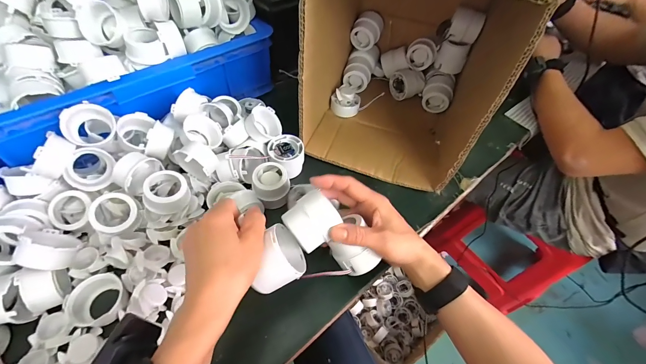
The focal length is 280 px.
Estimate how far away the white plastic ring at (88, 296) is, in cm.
31.9
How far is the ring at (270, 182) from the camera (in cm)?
40.7
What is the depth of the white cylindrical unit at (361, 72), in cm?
57.1
